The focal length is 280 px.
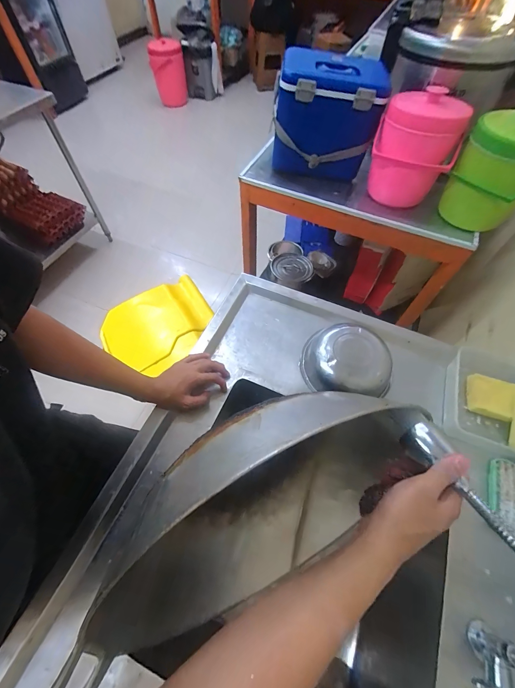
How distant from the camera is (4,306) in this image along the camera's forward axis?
31.5 cm

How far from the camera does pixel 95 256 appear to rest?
1992 mm

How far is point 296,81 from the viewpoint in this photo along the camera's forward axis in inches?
30.54

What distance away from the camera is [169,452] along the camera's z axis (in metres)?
0.54

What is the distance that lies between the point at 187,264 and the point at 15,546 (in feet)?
6.11

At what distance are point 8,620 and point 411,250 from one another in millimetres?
1141

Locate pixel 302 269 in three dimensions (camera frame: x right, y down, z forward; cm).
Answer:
(23.1, -38.1, 145.8)

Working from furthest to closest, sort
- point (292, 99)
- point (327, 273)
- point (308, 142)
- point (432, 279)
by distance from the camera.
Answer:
1. point (327, 273)
2. point (432, 279)
3. point (308, 142)
4. point (292, 99)

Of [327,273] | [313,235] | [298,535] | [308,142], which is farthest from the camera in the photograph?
[313,235]

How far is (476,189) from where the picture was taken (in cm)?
79.9

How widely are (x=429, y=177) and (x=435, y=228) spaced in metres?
0.15

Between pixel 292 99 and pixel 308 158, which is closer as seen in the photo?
pixel 292 99

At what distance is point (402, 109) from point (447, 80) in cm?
21.0

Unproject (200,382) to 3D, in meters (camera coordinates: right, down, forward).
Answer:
(-0.115, 0.076, 0.569)

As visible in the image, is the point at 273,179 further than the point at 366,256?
No

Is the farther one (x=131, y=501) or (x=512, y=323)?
(x=512, y=323)

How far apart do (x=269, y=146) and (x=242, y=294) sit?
2.146 feet

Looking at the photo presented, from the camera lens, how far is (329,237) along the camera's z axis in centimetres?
175.4

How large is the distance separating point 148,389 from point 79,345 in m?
0.14

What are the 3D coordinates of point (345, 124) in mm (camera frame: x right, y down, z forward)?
(266, -662, 858)

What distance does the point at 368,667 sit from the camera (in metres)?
0.61

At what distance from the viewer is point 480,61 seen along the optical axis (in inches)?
30.32

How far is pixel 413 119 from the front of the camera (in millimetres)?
749
